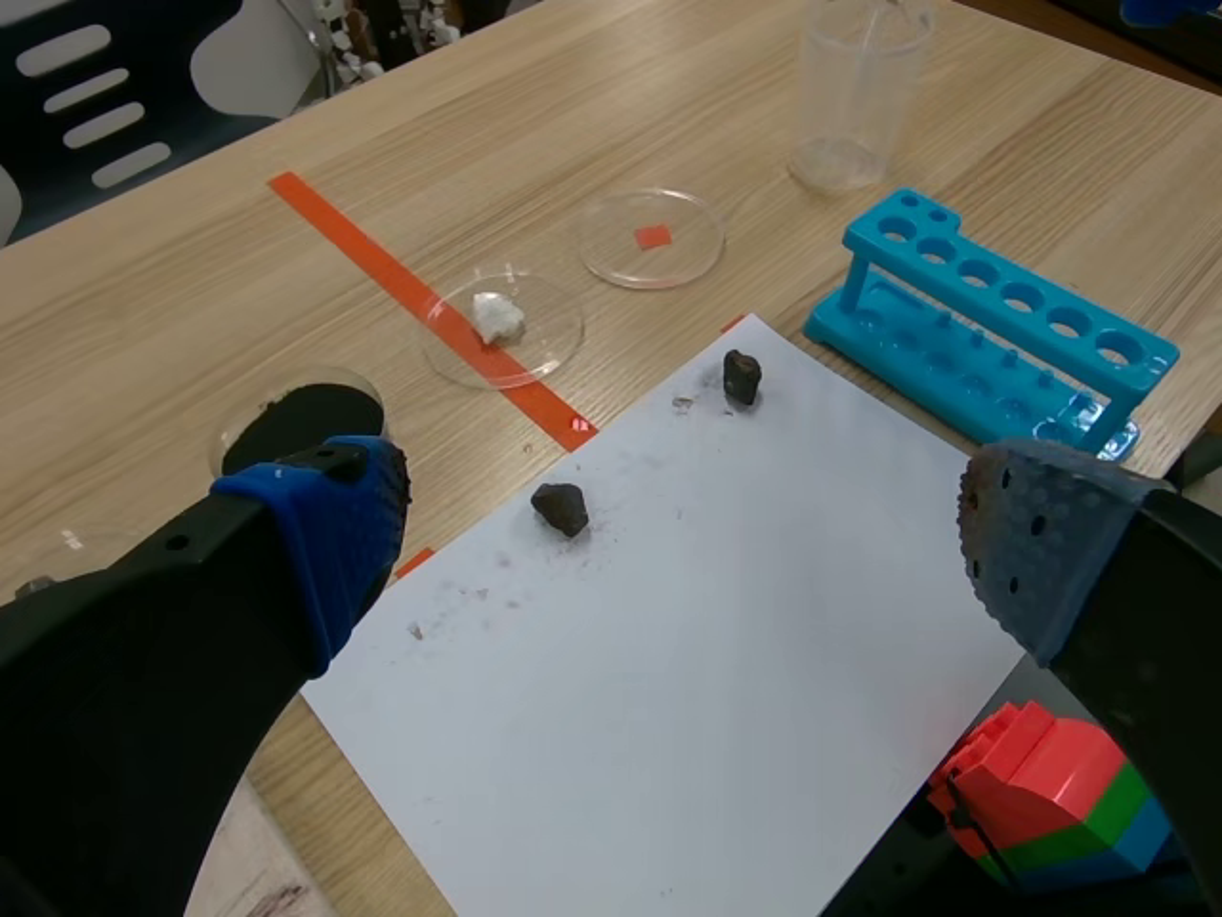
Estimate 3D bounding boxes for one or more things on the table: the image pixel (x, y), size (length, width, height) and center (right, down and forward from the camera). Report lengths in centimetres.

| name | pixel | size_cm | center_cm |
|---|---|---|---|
| blue test tube rack | [993, 348] | [15.5, 8.3, 7.4] | [18.5, -6.2, 36.3] |

